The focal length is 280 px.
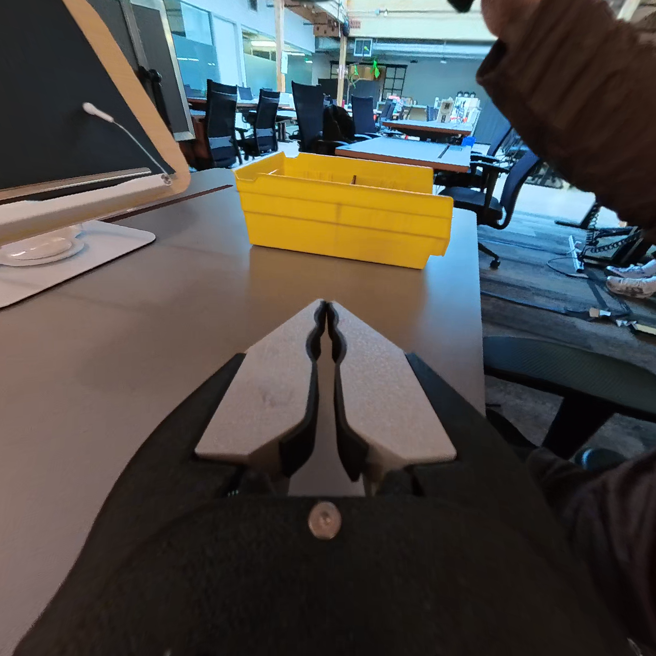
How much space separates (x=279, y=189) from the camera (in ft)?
1.17

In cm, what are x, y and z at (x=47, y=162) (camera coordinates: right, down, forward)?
(-26.5, -15.7, 26.1)

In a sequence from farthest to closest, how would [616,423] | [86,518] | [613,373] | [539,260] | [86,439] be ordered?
[539,260] → [616,423] → [613,373] → [86,439] → [86,518]

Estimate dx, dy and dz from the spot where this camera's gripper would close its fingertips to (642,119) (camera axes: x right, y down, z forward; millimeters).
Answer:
(304, -186, 113)

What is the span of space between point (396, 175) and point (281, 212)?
25.3 cm

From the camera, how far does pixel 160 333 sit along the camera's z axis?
10.29 inches

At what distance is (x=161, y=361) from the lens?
23.4 centimetres

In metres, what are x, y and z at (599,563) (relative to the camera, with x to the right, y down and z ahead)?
(0.205, 0.178, 0.208)

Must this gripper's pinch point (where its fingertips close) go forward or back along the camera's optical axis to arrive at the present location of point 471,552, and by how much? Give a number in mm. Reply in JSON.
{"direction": "back", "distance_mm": 106}

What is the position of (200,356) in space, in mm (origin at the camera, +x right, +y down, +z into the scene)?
(-112, 25, 242)

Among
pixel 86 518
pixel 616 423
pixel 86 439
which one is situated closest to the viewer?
pixel 86 518

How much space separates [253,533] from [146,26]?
1135 millimetres

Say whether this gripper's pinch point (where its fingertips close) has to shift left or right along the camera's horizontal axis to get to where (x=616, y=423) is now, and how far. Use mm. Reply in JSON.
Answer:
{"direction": "right", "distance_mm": 1190}

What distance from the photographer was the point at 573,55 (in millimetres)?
256

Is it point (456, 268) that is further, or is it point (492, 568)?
point (456, 268)

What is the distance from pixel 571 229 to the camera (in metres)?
3.16

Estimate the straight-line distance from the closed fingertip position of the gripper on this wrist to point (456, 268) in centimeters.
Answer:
33.6

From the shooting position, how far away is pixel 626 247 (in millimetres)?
2282

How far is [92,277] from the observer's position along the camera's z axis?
328 mm

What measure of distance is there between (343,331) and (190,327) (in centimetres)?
21.8

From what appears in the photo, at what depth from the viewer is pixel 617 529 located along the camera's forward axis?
213 mm

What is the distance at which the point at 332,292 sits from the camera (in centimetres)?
33.8

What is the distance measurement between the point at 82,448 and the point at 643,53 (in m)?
0.55

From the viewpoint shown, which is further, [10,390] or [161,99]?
[161,99]

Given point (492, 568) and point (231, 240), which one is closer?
point (492, 568)

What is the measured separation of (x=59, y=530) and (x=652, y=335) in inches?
100.89

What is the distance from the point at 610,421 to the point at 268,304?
1.55 m
